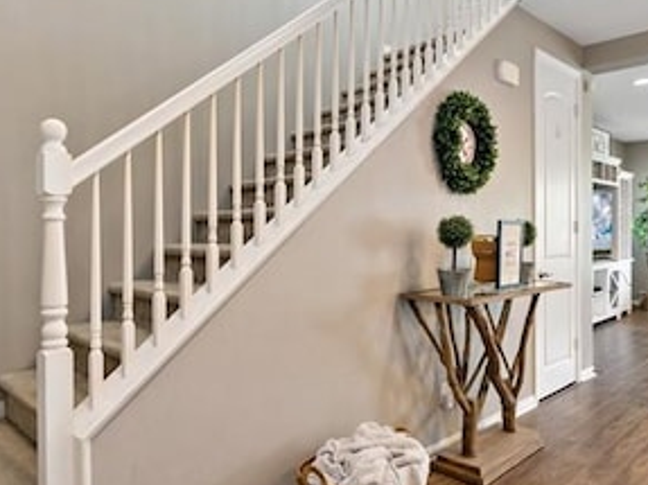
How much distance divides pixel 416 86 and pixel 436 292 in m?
1.08

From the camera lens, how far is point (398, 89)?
2846 mm

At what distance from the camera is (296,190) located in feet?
7.25

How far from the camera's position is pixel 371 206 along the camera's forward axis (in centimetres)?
257

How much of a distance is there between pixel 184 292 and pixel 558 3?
3232 mm

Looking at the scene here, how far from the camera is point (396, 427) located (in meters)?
2.66

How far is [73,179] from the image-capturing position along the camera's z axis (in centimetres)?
156

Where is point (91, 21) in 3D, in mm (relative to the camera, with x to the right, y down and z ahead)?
(-1144, -1093, 2631)

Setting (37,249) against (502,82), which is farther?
(502,82)

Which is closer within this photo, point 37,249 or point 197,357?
point 197,357

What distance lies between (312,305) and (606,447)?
1980 mm

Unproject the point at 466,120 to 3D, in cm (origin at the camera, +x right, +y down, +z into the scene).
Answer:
(81, -70, 306)

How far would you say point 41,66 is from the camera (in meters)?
2.48

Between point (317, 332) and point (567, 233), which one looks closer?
point (317, 332)

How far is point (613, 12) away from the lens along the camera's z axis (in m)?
3.72

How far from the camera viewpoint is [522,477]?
106 inches

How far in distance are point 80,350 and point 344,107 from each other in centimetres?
210

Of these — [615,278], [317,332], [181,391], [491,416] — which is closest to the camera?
[181,391]

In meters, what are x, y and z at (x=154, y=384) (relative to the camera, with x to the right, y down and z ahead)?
(-0.56, 0.46, 1.78)

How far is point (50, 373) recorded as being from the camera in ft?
5.05

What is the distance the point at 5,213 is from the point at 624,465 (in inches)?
128

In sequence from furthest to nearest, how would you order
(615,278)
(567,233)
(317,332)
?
(615,278)
(567,233)
(317,332)

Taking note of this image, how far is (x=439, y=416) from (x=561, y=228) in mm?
1924
